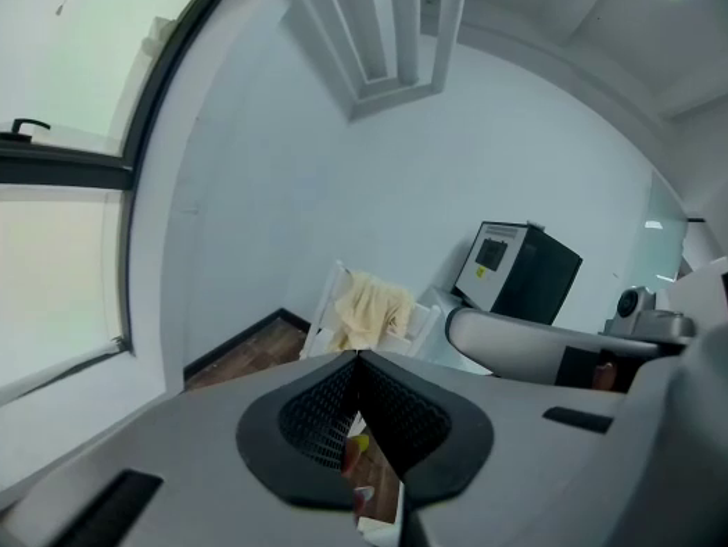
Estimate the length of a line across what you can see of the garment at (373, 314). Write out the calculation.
Actual span ≈ 20.6 cm
Opposite edges: (336, 310), (408, 319)
Apparent span = sqrt((408 - 336)^2 + (319 - 310)^2) = 73 px
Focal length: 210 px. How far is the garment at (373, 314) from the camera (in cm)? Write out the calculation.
Distance from the camera = focal length * actual span / apparent span = 210 * 20.6 / 73 = 59.3 cm
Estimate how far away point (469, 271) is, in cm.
105.7
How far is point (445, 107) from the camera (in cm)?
120.2
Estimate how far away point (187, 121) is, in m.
0.43
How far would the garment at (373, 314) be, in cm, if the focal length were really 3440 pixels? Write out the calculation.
Distance from the camera = focal length * actual span / apparent span = 3440 * 20.6 / 73 = 970.7 cm
